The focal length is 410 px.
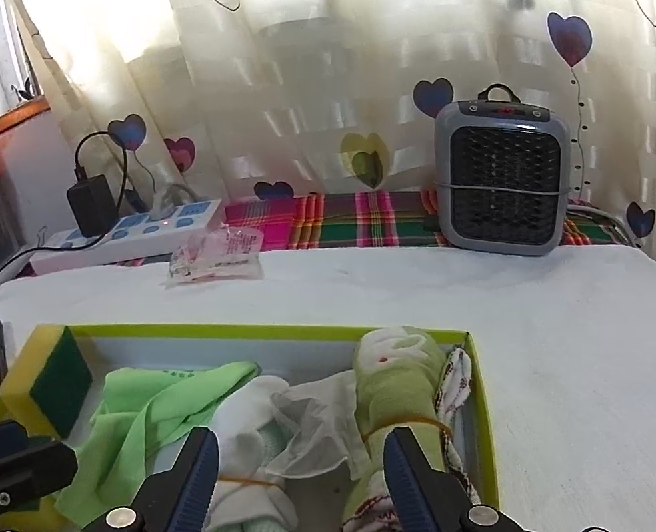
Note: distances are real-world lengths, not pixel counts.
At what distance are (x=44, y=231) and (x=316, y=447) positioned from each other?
490 millimetres

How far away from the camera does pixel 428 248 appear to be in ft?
1.199

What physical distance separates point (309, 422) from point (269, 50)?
38.4cm

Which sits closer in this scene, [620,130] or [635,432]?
[635,432]

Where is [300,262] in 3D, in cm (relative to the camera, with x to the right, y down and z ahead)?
(-2.3, -0.3, 34.9)

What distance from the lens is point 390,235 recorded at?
1.311ft

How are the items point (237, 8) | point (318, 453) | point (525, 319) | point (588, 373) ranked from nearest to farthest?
point (318, 453), point (588, 373), point (525, 319), point (237, 8)

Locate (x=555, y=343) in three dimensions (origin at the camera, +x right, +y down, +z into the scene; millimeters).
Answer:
(151, 45, 238)

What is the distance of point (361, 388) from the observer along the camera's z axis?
0.565 ft

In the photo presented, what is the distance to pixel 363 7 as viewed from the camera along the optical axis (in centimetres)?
36.4

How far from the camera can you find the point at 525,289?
290mm

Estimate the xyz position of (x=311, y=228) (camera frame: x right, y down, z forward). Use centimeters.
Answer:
(-1.7, -3.9, 42.6)

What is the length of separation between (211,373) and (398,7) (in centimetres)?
37.9

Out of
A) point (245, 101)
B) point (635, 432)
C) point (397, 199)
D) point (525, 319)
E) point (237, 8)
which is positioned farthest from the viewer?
point (397, 199)

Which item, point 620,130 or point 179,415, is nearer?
point 179,415

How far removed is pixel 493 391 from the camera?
212 millimetres

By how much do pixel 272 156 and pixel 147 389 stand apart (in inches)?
13.34

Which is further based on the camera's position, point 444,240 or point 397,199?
point 397,199

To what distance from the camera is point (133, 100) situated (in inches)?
16.18

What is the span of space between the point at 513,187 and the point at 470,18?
19.1cm

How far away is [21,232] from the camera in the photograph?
546mm

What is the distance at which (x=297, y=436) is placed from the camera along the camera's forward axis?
0.156 metres

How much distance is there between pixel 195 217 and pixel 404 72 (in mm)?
270
